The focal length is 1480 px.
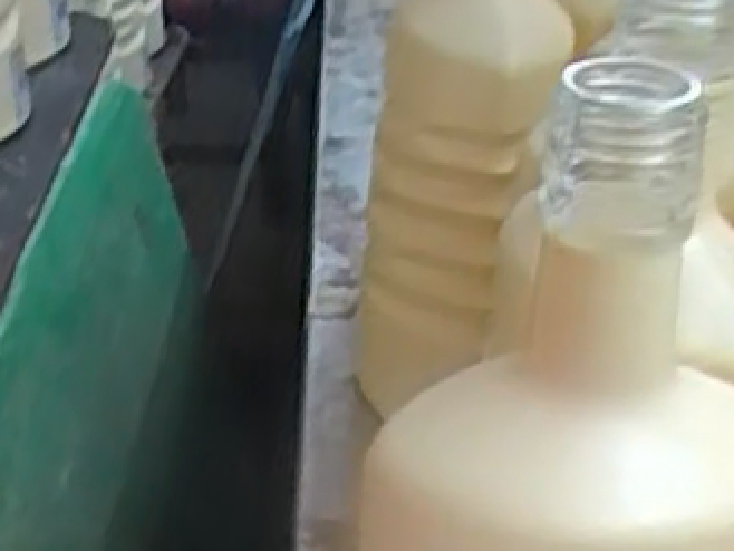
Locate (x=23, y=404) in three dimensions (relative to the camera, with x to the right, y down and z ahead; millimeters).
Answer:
(-155, 59, 657)

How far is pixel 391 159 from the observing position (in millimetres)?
549

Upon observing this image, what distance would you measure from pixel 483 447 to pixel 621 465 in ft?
0.102

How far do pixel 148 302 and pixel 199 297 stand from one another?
0.357 feet

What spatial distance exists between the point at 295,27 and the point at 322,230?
0.248 m

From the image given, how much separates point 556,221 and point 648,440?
0.164ft

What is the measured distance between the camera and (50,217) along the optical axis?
68.8 centimetres

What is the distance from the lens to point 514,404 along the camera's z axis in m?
0.332

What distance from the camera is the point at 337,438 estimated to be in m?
0.611

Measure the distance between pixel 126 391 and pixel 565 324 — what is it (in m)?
0.489

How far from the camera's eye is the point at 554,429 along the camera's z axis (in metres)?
0.323

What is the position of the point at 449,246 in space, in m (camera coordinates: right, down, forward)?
(0.030, -0.011, 0.554)

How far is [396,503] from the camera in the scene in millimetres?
336

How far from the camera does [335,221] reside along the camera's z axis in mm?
742

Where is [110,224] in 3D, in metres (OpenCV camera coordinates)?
(-0.135, -0.027, 0.766)

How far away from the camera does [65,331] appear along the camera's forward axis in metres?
0.709

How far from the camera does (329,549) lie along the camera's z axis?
55.2 cm

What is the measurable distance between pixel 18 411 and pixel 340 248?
0.177 metres
